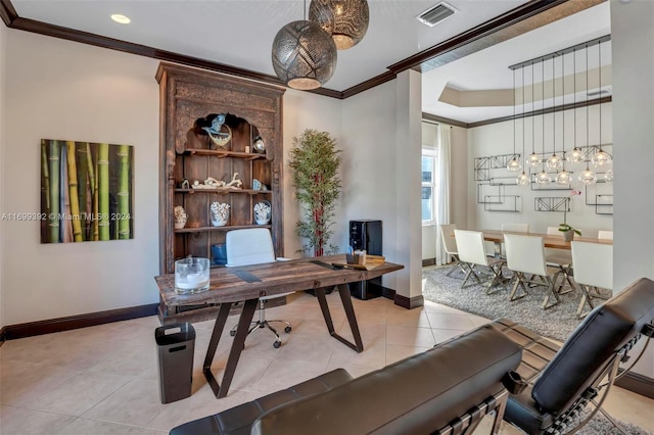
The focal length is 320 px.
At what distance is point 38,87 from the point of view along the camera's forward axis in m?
3.04

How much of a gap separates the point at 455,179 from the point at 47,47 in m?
7.02

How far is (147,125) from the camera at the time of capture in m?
3.57

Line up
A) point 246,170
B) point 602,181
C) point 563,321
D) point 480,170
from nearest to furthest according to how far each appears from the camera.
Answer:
point 563,321 < point 246,170 < point 602,181 < point 480,170

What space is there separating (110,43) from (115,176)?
4.49 ft

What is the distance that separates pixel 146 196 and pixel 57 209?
2.55ft

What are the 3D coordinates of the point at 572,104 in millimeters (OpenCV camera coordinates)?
(4366, -2006, 5672)

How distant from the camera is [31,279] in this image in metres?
3.06

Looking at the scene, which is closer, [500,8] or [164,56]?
[500,8]

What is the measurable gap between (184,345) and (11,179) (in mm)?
2452

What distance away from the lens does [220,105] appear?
12.0 ft

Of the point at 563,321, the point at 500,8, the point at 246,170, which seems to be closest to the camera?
the point at 500,8

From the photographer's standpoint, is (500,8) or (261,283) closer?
(261,283)

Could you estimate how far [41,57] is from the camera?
306 centimetres

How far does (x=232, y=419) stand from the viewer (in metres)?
1.30

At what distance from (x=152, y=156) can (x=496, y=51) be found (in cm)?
444

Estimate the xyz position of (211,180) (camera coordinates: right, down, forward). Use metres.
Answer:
(-1.40, -0.45, 3.85)

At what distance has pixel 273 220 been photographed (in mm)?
4094

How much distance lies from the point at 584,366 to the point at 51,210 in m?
4.11

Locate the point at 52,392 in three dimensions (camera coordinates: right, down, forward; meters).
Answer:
(-1.87, 1.20, 2.18)

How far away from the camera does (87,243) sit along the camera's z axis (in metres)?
3.29

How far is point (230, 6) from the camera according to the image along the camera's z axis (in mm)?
2746

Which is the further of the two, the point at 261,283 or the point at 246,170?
the point at 246,170
